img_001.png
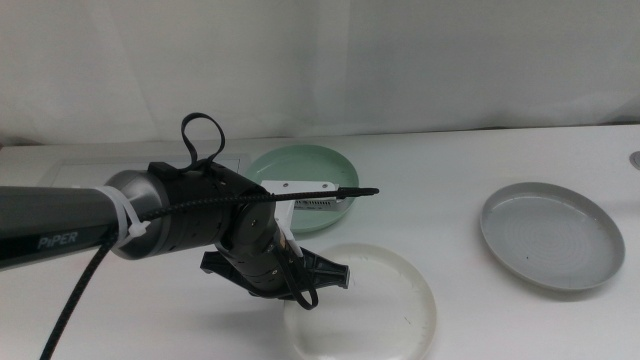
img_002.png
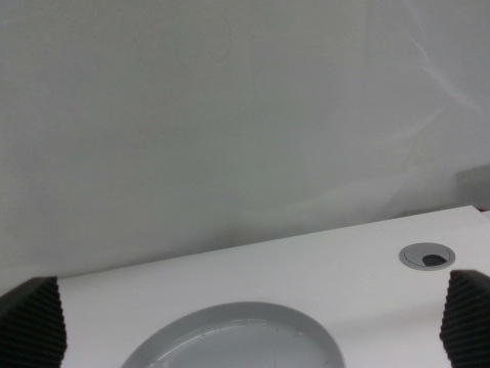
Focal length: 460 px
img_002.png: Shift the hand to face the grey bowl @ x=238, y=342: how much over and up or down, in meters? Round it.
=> left by 0.01 metres and down by 0.21 metres
